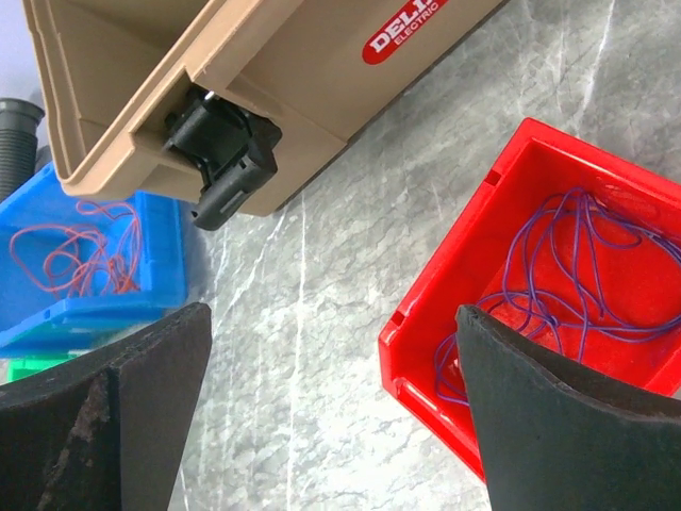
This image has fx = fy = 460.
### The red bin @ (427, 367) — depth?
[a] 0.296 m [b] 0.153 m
a

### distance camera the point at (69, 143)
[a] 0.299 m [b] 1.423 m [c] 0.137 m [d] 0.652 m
a

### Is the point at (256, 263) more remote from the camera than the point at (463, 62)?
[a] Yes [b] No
a

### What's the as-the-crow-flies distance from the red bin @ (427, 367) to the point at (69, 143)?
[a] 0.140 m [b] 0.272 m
b

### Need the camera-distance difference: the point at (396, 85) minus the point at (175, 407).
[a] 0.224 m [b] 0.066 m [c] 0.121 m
a

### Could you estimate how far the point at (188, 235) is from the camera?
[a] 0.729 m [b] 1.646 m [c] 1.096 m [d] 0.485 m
d

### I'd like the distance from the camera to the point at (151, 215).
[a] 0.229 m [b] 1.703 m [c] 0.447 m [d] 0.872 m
c

